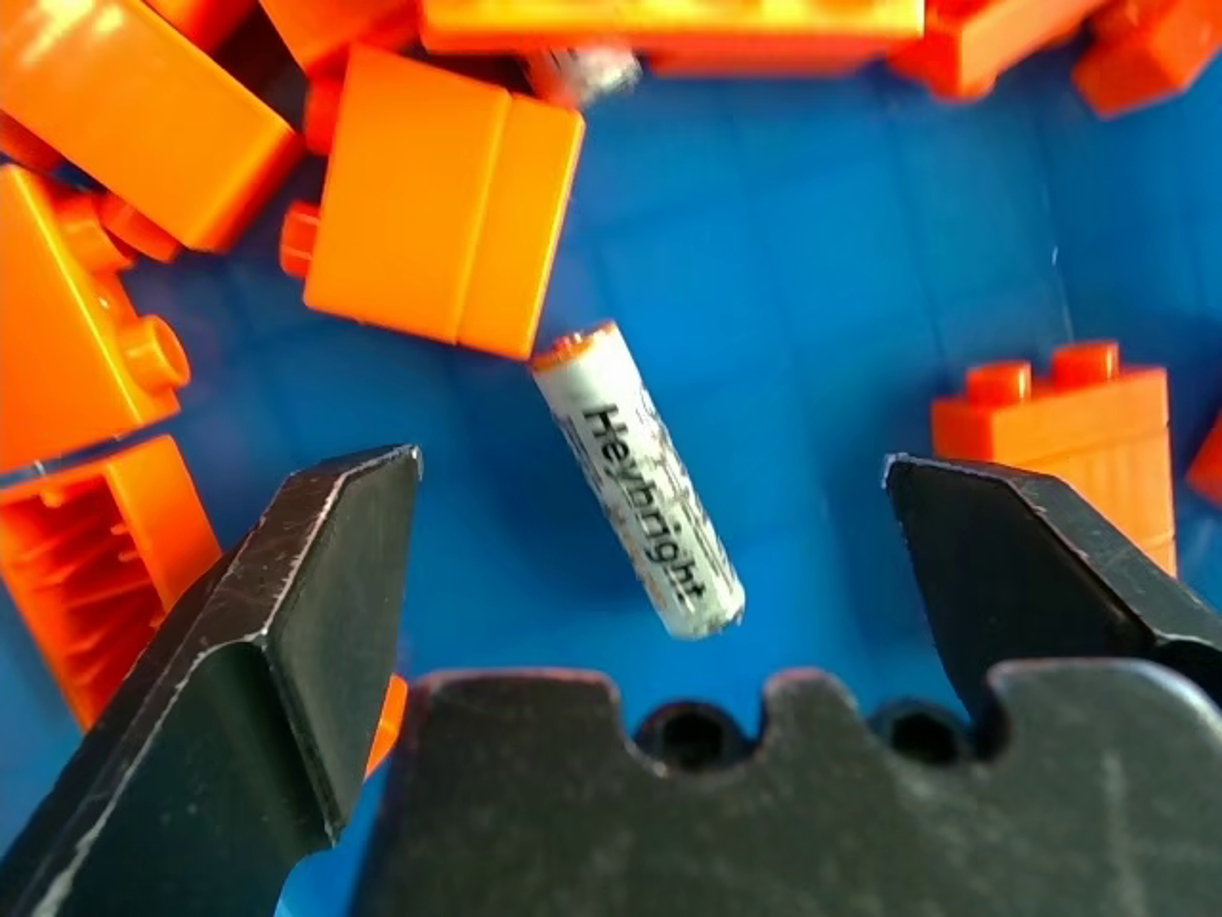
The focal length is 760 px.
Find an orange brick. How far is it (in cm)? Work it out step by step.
Pixel: (440, 201)
Edge pixels: (410, 334), (471, 79)
Size in pixels = √((471 - 410)² + (334 - 79)²) = 262 px
Physical size ≈ 3.3 cm
Distance = focal length × physical size / size in pixels = 760 × 3.3 / 262 = 9.6 cm
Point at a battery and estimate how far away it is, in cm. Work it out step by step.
Pixel: (638, 478)
Edge pixels: (567, 336), (716, 633)
Size in pixels = √((716 - 567)² + (633 - 336)²) = 332 px
Physical size ≈ 5.1 cm
Distance = focal length × physical size / size in pixels = 760 × 5.1 / 332 = 11.7 cm
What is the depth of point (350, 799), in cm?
7.2
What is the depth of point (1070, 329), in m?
0.130
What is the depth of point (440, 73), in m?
0.094
